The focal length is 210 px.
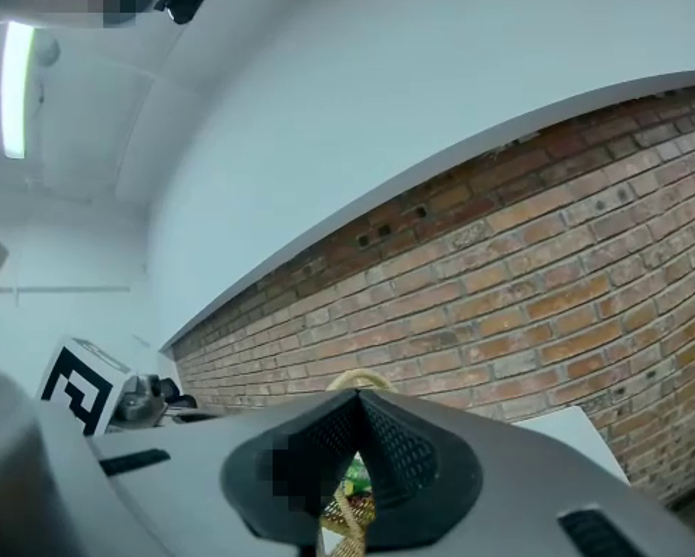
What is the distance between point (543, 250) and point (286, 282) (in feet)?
2.750

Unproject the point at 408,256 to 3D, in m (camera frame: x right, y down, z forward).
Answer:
(0.170, -0.061, 0.579)

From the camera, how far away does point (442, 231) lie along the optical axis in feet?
1.739

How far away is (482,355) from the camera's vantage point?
1.517 ft

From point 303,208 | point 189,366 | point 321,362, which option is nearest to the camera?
point 303,208

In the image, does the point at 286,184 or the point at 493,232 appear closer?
the point at 493,232

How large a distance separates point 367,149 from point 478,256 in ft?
1.281

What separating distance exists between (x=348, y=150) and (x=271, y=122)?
453mm

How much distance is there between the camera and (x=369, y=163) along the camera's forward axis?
494 mm

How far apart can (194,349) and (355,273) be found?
149.9cm

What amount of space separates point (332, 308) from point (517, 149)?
72.7 cm

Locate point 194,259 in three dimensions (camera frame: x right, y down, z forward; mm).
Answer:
(-837, -106, 1045)

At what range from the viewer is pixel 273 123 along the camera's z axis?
720 mm

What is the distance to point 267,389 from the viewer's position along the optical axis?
89.9cm

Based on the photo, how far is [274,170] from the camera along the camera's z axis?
689 mm

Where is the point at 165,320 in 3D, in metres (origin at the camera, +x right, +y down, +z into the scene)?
(-1.439, 0.319, 1.412)

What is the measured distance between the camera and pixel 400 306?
0.587m

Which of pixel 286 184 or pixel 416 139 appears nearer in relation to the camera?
pixel 416 139

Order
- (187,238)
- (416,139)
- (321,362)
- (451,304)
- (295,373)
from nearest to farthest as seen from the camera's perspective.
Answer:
1. (416,139)
2. (451,304)
3. (321,362)
4. (295,373)
5. (187,238)

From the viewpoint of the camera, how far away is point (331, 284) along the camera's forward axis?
71.8 centimetres

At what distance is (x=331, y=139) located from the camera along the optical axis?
562mm

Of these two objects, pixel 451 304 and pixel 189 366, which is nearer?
pixel 451 304

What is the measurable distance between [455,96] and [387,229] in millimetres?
391
